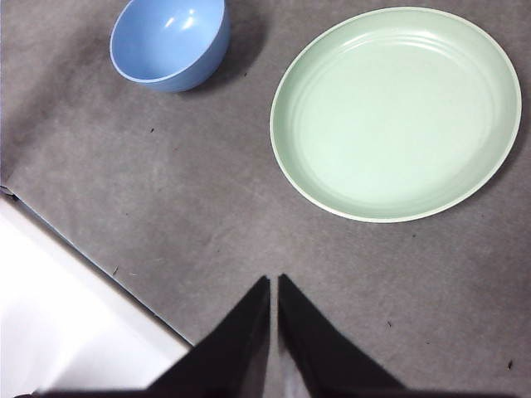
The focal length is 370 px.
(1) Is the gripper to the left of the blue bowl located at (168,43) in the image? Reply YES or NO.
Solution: NO
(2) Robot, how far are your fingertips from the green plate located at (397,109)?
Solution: 26.5 centimeters
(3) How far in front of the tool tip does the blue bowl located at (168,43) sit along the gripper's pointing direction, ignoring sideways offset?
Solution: 37.5 centimeters
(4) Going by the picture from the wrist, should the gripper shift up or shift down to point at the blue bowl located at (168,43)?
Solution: up
